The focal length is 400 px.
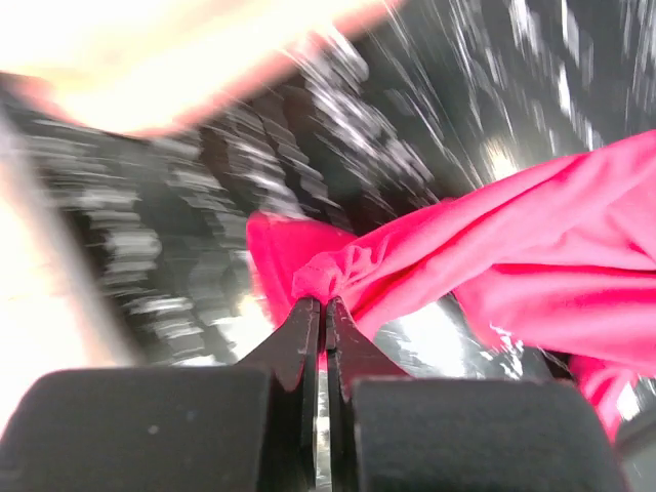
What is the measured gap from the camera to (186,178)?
0.42 m

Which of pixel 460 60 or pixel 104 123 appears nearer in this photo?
pixel 104 123

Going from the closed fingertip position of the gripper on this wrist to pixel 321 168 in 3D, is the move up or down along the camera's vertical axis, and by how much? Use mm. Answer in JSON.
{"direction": "up", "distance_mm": 106}

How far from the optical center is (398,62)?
16.81 inches

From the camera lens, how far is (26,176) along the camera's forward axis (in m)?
0.38

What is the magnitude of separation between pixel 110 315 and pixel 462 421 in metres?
0.43

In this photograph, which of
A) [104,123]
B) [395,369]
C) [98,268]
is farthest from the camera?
[98,268]

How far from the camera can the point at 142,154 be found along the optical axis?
0.41 metres

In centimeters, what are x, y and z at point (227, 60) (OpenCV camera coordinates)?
(-10.2, -18.8, 39.4)

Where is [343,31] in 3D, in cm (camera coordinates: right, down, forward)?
(1.5, -22.9, 41.6)

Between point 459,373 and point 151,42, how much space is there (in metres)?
0.47

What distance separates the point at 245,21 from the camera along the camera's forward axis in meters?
0.39

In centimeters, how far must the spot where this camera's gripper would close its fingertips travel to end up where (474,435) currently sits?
11.7

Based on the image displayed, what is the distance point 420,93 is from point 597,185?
25.3 centimetres

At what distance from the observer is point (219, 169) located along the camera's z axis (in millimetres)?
420

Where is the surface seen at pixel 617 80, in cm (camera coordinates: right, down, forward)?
(32.2, -18.9, 44.2)

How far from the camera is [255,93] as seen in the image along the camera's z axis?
1.376 feet

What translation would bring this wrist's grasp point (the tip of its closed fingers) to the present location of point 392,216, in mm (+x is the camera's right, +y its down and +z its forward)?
(69, -55, 283)

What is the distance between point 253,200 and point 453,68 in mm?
259

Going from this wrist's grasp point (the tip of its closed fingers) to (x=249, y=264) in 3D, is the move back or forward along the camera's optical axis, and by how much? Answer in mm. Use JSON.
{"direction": "forward", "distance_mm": 275}

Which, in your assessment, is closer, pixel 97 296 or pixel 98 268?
pixel 97 296

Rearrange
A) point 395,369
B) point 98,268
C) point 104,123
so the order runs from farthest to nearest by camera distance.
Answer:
point 98,268, point 104,123, point 395,369

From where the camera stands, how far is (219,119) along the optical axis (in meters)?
0.42

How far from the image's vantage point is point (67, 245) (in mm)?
384

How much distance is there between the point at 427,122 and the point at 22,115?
42.3cm

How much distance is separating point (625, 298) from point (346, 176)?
0.27 meters
